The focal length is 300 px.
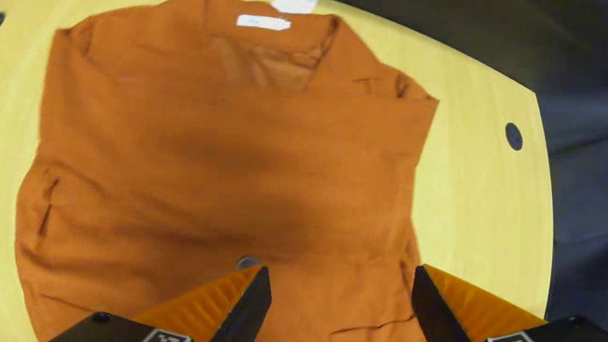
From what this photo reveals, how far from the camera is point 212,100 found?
0.922ft

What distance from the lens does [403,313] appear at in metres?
0.275

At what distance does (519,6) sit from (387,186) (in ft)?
0.945

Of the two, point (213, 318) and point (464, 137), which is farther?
point (464, 137)

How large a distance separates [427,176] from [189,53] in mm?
320

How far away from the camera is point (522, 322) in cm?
7.2

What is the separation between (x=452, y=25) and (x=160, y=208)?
0.422 metres

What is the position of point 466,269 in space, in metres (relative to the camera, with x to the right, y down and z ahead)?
(0.211, 0.154, 0.335)

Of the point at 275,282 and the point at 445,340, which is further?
the point at 275,282

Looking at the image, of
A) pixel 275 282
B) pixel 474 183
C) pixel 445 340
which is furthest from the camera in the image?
pixel 474 183

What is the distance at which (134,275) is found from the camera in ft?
0.761

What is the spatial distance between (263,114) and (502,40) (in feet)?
1.112

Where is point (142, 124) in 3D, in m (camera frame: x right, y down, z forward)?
(-0.160, -0.048, 0.259)

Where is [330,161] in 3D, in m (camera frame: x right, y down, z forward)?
(0.026, -0.011, 0.301)

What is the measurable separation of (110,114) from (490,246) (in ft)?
1.665

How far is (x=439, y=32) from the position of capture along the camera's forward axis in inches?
13.56

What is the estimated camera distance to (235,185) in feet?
0.899

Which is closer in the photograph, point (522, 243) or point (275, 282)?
point (275, 282)

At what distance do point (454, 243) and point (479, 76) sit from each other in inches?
12.06

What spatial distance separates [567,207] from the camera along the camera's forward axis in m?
0.647

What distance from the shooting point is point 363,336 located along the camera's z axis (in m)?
0.259

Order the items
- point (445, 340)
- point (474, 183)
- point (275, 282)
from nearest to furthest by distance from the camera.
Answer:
point (445, 340)
point (275, 282)
point (474, 183)

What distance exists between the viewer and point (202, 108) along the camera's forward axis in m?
0.277
